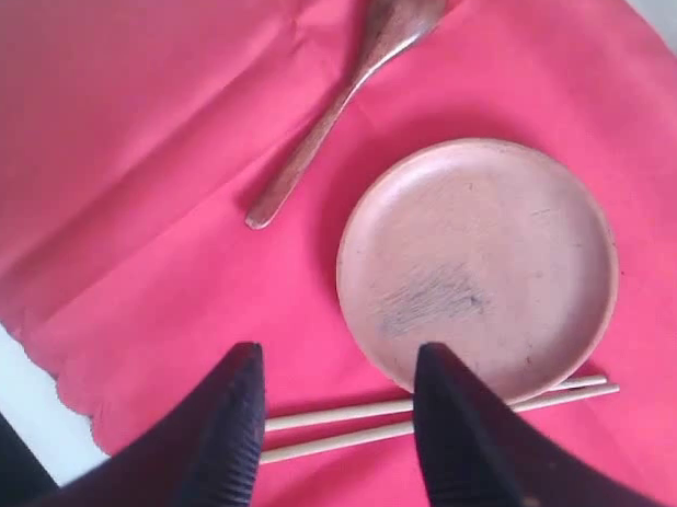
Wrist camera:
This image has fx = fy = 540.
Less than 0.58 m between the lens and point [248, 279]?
Yes.

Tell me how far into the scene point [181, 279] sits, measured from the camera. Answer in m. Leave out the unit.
0.326

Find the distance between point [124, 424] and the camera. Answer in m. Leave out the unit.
0.338

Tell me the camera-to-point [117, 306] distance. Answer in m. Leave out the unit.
0.331

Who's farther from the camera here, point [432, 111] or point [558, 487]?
point [432, 111]

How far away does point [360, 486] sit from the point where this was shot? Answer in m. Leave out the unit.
0.328

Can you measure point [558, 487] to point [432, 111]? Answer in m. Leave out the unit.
0.260

